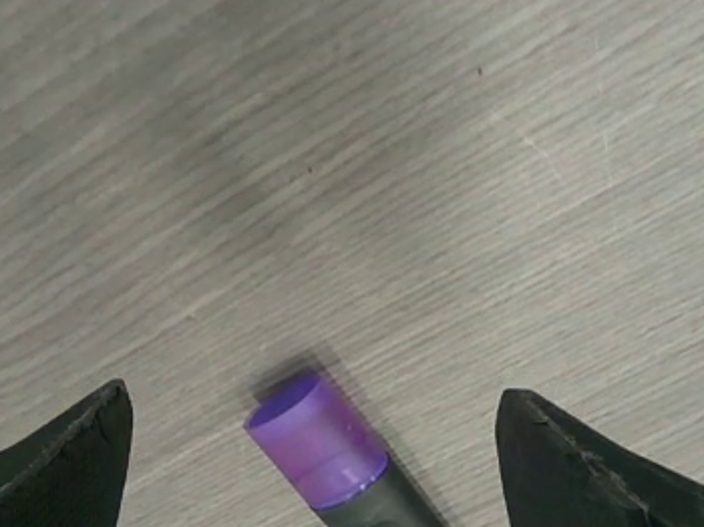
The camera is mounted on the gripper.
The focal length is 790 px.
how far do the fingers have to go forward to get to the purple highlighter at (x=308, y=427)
approximately 27 millimeters
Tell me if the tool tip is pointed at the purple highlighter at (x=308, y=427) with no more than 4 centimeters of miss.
no
